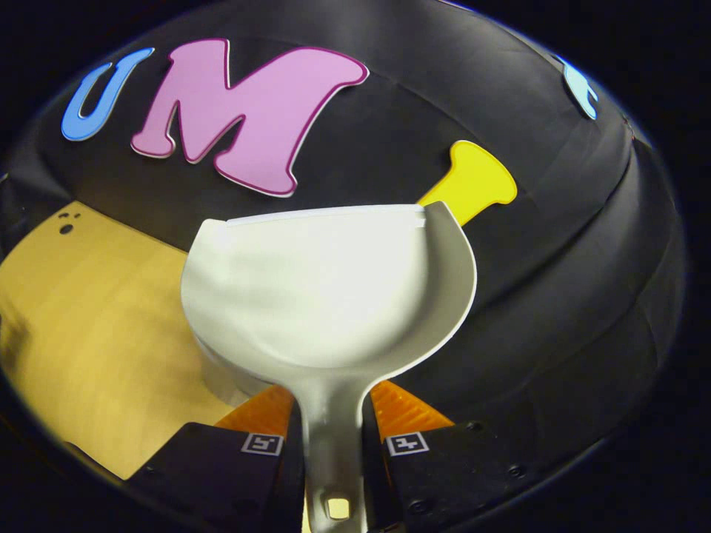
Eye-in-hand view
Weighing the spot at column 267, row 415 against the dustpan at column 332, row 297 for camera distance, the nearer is the spot at column 267, row 415.
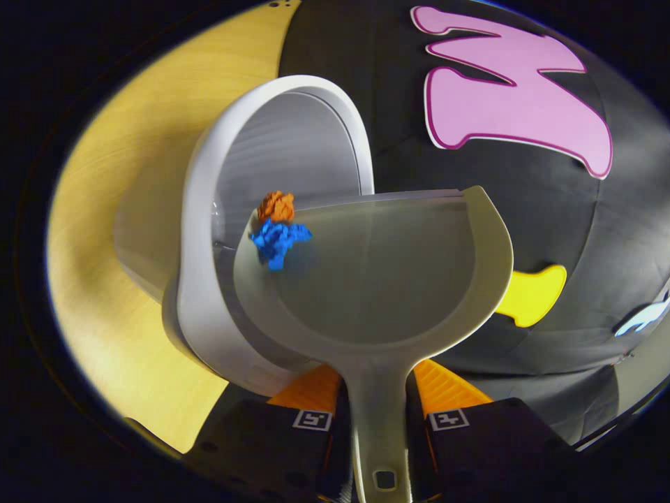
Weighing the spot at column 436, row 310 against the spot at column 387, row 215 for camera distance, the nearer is the spot at column 436, row 310.
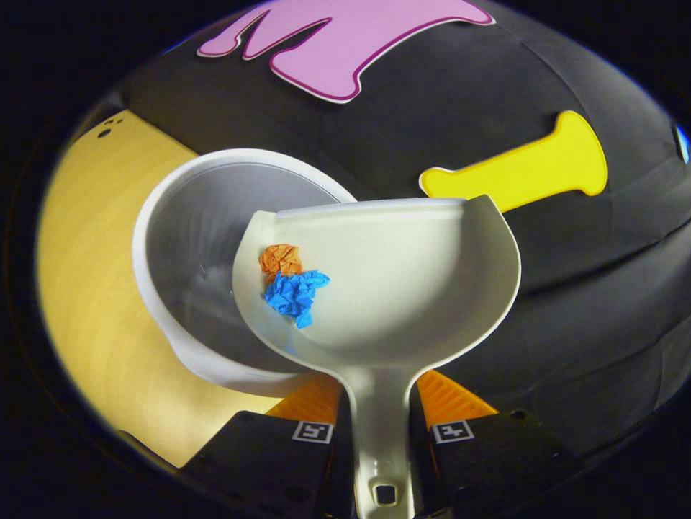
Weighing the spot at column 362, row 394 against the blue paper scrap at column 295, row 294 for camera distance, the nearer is the spot at column 362, row 394.
